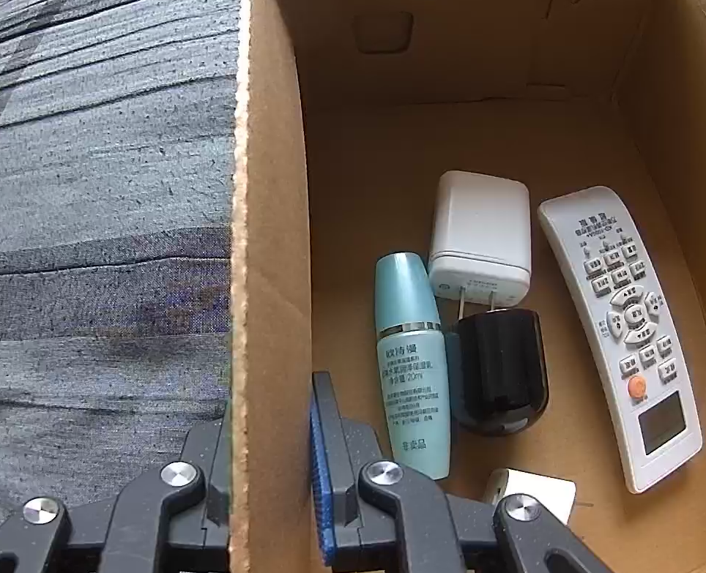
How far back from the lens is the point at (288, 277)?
10.3 cm.
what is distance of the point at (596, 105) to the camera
24.1 cm.
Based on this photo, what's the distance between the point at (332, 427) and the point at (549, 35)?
22.5 cm.
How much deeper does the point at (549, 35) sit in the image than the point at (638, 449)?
4.6 cm.
